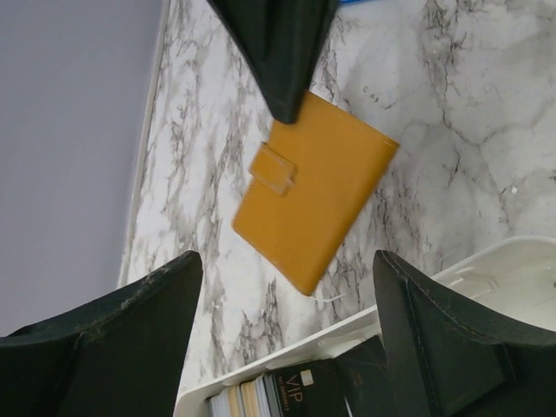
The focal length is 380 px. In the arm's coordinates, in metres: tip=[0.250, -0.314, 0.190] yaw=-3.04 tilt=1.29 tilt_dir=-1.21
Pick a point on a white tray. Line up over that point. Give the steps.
White tray: pixel (532, 277)
Going straight down, the gripper lands at: (453, 294)
Offset right in the picture ≈ 0.053 m
Offset up in the picture ≈ 0.007 m
Picture right, in the arm's axes = (cos(yaw), sin(yaw)) = (cos(-3.04), sin(-3.04)) = (-0.995, -0.101)
Picture up, in the arm's axes = (-sin(yaw), cos(yaw)) = (0.101, -0.995)
Move = offset right × picture right + offset up × picture up = 0.053 × (-0.995, -0.101) + 0.007 × (0.101, -0.995) = (-0.052, -0.012) m
Target = tip + move = (0.250, -0.314) + (-0.052, -0.012) = (0.198, -0.326) m
Distance to move = √((-0.052)² + (-0.012)²) = 0.053 m
Already lined up (within 0.02 m)? 0.053 ≥ 0.02, so no
